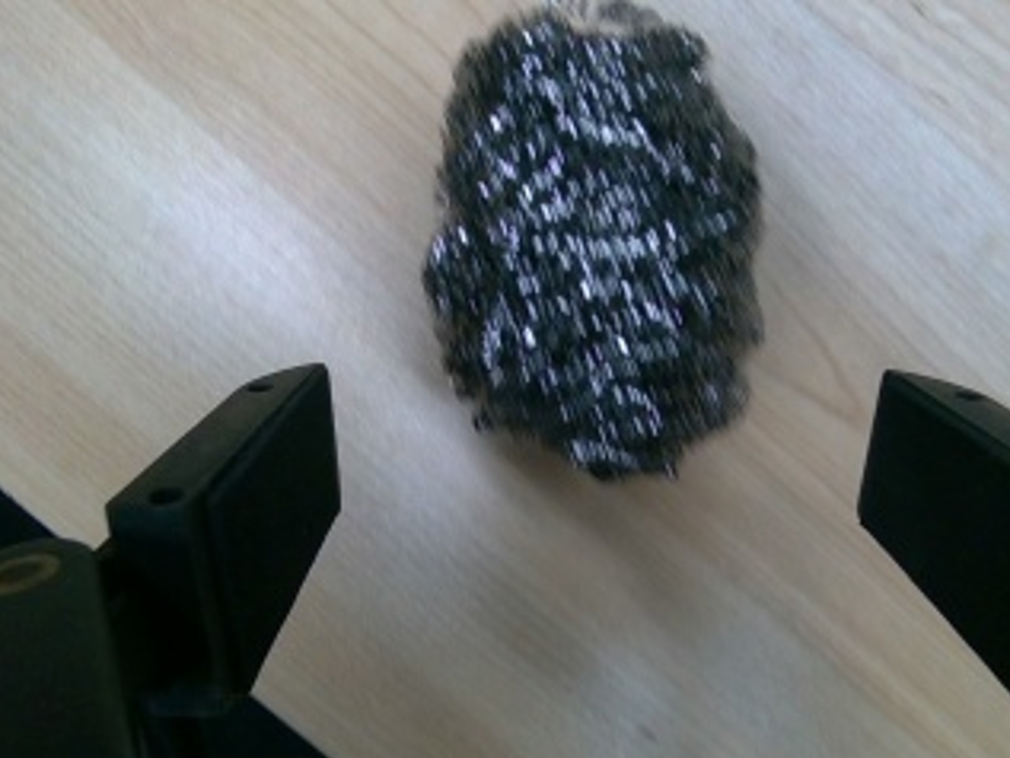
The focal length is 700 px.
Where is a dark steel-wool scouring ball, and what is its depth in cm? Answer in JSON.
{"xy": [591, 288], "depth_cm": 9.2}
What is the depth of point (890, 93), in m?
0.128
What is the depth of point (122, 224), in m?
0.142
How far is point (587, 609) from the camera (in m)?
0.147
